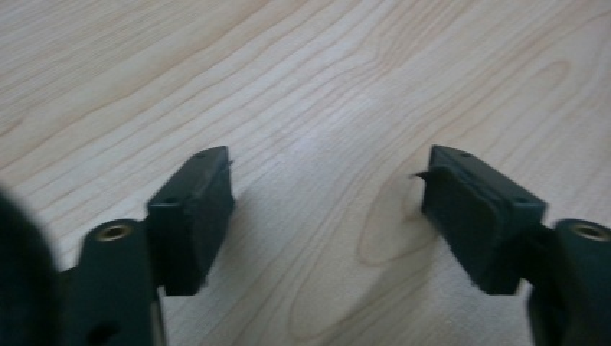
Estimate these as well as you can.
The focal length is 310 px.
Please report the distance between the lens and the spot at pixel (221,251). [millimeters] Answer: 103 millimeters
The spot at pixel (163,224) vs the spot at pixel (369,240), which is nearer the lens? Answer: The spot at pixel (163,224)
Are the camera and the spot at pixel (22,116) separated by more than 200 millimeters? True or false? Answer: False
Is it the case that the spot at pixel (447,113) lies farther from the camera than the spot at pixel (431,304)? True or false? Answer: True
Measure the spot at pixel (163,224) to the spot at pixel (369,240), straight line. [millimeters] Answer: 64 millimeters
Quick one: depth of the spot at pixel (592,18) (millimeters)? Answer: 149 millimeters
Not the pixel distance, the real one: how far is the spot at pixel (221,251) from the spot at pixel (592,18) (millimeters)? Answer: 198 millimeters
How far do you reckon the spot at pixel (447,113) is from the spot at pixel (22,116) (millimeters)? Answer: 173 millimeters
